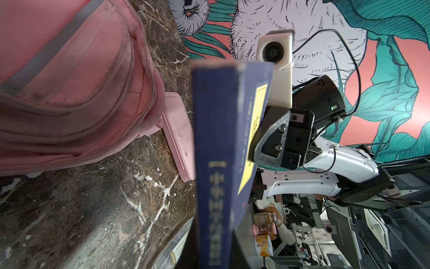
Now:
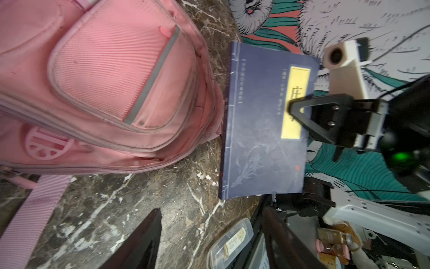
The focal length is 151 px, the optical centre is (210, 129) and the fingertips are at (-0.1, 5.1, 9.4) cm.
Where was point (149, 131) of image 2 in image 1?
[53, 110]
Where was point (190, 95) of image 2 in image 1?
[122, 76]
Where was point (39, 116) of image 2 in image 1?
out of view
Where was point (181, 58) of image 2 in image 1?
[109, 29]
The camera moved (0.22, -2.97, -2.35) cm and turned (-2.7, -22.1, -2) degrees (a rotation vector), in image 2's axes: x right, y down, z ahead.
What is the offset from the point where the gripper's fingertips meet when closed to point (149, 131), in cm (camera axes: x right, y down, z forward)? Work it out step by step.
In image 1: (53, 110)
Lens distortion: small
Corrected for the turn = (53, 110) rotated by (2.7, 22.1, 2) degrees = (143, 105)
Disparity in y = 105 - 131 = -26 px
Pixels from centre = 105 - 129 = -24 px
Depth = (focal length · move down - pixels from centre · move ahead) / disparity = (151 · (-2.97) - (-24) · (-2.35)) / (-26) = (-448.47 - 56.4) / (-26) = -504.87 / (-26) = 19.4 cm
Right of the camera = (x - centre x) · depth / focal length = (149 - 210) · 19.4 / 151 = -7.8 cm
Down from the camera = (y - centre y) · depth / focal length = (131 - 129) · 19.4 / 151 = 0.3 cm
From the fingertips = (right, down, depth) - fingertips = (-7.8, 0.3, 19.4) - (-0.1, 5.1, 9.4) = (-7.7, -4.8, 10.0) cm
If I closed now, would that point be between the fingertips? no
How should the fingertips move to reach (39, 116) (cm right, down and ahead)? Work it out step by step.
In image 1: out of view, so can't triangulate
Depth ≈ 14.2 cm
Right of the camera = (x - centre x) · depth / focal length = (39 - 210) · 14.2 / 151 = -16.1 cm
Down from the camera = (y - centre y) · depth / focal length = (116 - 129) · 14.2 / 151 = -1.2 cm
From the fingertips = (right, down, depth) - fingertips = (-16.1, -1.2, 14.2) - (-0.1, 5.1, 9.4) = (-16.0, -6.3, 4.8) cm
If I closed now, would that point be between the fingertips? no
